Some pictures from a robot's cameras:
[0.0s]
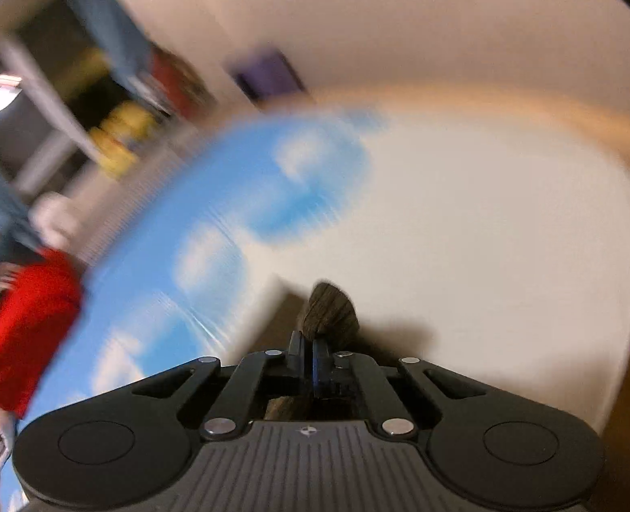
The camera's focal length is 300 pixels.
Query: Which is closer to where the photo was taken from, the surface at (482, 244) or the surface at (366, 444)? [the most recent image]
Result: surface at (366, 444)
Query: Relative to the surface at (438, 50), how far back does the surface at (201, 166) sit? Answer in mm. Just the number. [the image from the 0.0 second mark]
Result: 381
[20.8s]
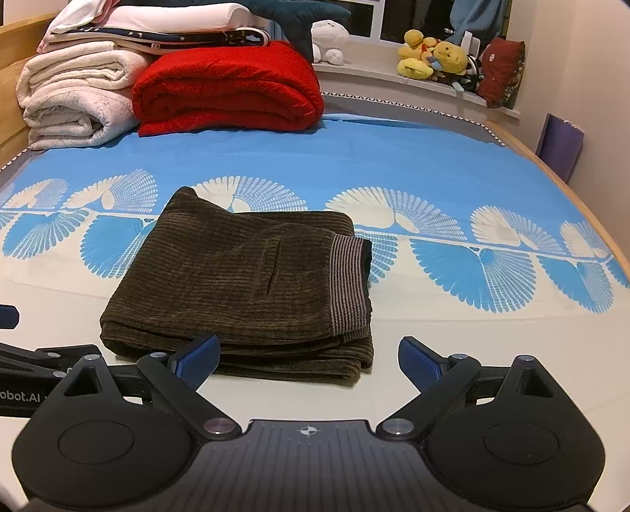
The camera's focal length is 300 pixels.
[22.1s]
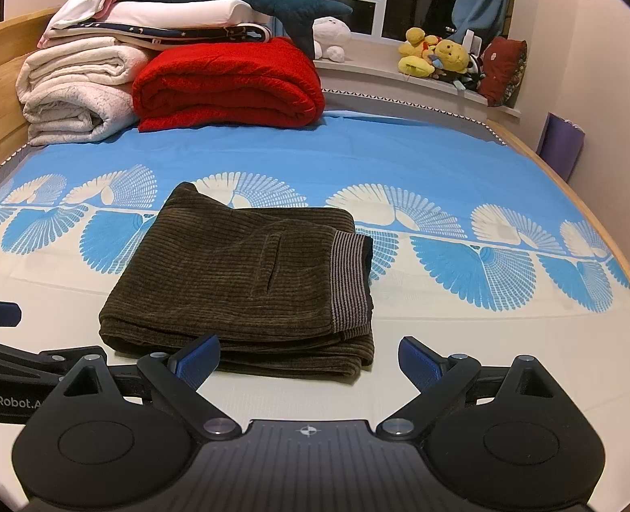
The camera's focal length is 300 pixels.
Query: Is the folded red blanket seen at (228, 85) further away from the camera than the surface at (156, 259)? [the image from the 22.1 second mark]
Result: yes
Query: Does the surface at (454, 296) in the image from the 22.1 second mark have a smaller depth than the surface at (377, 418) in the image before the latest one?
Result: no
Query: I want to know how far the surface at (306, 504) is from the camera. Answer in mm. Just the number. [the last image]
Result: 36
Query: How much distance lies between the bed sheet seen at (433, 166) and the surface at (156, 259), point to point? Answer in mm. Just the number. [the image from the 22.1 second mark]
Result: 738
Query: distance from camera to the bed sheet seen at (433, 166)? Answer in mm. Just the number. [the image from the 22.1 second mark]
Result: 794
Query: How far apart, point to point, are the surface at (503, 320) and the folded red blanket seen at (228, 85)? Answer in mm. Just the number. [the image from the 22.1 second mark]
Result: 881
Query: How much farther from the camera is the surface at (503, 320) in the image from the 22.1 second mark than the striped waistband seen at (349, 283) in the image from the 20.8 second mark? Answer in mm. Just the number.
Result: 81
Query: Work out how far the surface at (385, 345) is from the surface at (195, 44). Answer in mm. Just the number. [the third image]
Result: 992
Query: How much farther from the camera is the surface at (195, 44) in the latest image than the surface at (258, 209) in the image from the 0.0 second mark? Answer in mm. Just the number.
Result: 135
